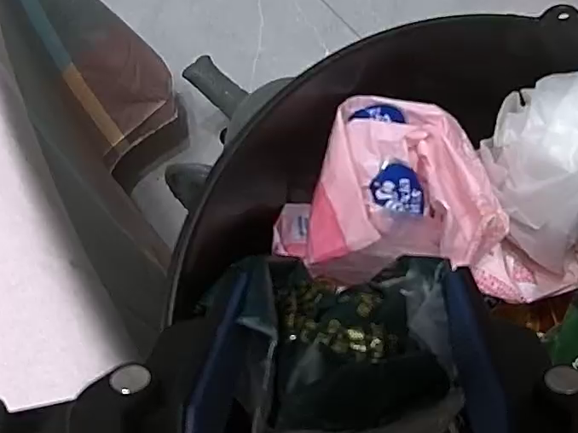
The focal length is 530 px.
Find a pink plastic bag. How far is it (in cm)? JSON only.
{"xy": [403, 184], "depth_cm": 16.3}
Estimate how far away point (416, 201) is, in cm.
16.2
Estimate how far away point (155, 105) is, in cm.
52.4
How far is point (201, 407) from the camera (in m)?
0.075
